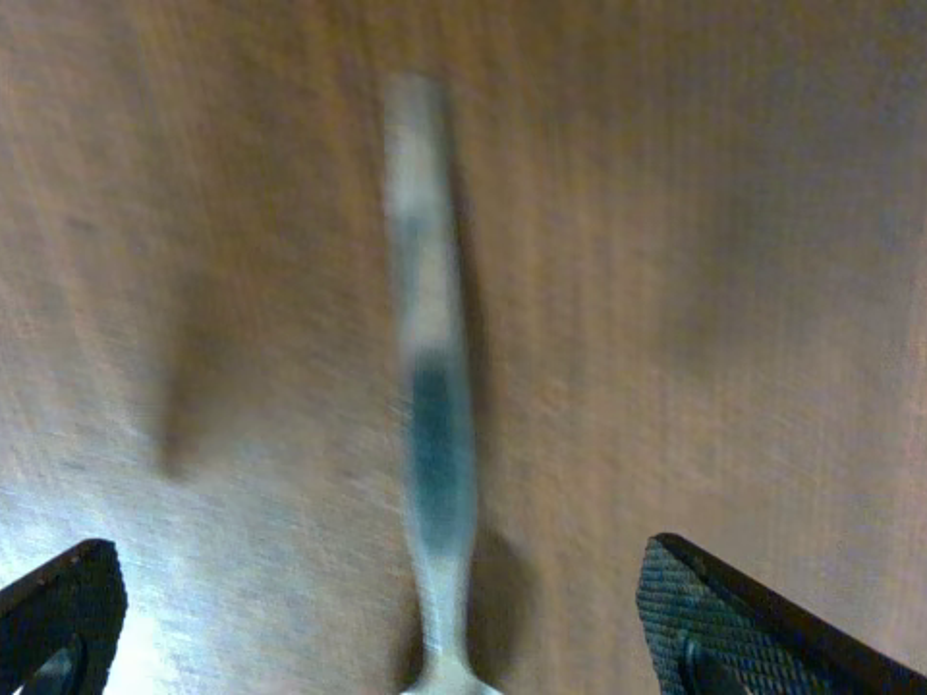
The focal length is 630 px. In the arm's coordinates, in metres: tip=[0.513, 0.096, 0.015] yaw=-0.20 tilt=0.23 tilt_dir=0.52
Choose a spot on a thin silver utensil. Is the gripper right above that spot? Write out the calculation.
Thin silver utensil: at (443, 504)
Where the gripper would land: (360, 492)
Offset right in the picture ~ 0.016 m
Offset up in the picture ~ -0.004 m
Picture right, in the arm's axes = (cos(yaw), sin(yaw)) = (cos(-0.20), sin(-0.20)) = (0.980, -0.199)
Picture up, in the arm's axes = (-sin(yaw), cos(yaw)) = (0.199, 0.980)
Move = offset right * picture right + offset up * picture up = 0.016 * (0.980, -0.199) + (-0.004) * (0.199, 0.980) = (0.015, -0.007) m
Target = tip + move = (0.513, 0.096) + (0.015, -0.007) = (0.528, 0.089) m
Length of the move = sqrt(0.015**2 + (-0.007)**2) = 0.017 m
Lined up (within 0.02 m)? 0.017 < 0.02, so yes
